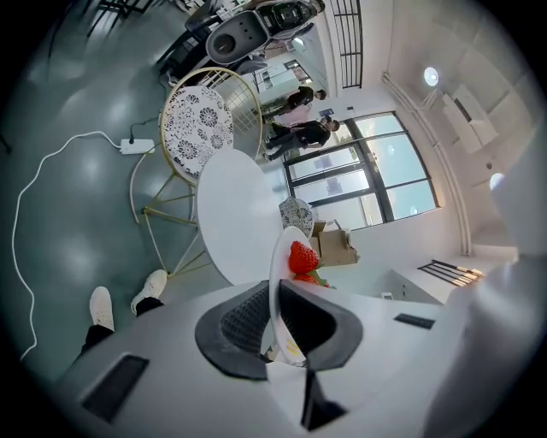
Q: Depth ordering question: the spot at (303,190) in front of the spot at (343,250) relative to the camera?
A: No
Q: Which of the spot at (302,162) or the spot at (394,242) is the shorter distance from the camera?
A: The spot at (394,242)
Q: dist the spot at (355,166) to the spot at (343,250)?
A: 256 cm
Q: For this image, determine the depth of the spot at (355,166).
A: 338 cm
